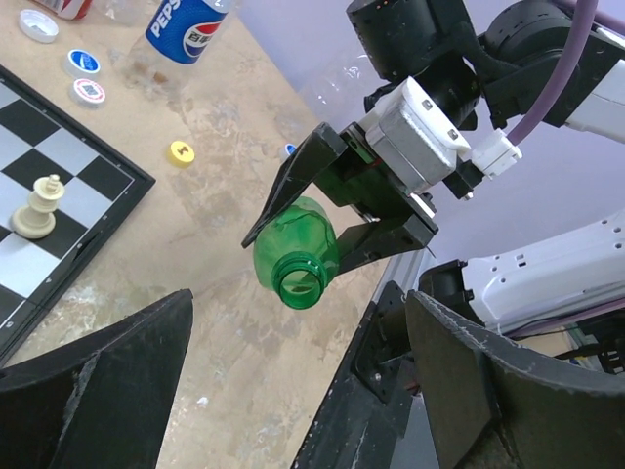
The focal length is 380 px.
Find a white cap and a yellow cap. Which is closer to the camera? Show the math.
White cap: pixel (88, 93), depth ≈ 37.6 cm
Yellow cap: pixel (181, 155), depth ≈ 42.7 cm
Compare the depths: 37.6 < 42.7
Answer: white cap
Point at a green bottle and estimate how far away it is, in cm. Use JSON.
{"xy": [296, 249], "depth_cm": 23.1}
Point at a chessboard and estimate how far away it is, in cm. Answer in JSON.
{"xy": [44, 144], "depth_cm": 31.1}
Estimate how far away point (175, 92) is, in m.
0.48
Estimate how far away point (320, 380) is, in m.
0.43
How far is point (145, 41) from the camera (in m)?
0.40
